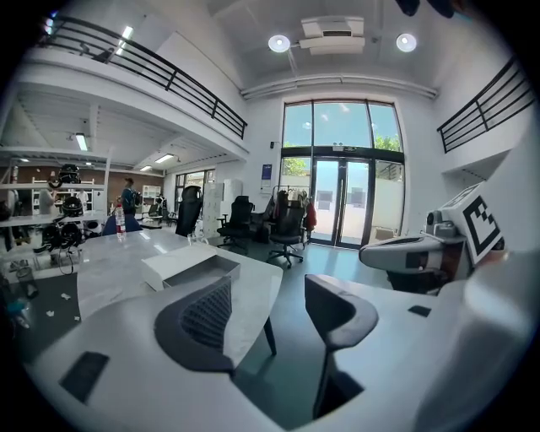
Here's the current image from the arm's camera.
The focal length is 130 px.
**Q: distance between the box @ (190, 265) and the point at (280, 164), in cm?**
368.3

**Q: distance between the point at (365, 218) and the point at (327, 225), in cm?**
104.4

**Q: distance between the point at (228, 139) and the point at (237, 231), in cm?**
237.3

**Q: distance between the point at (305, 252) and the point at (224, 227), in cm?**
184.7

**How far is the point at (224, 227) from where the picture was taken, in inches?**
97.7

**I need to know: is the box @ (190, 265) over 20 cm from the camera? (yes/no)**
Yes.

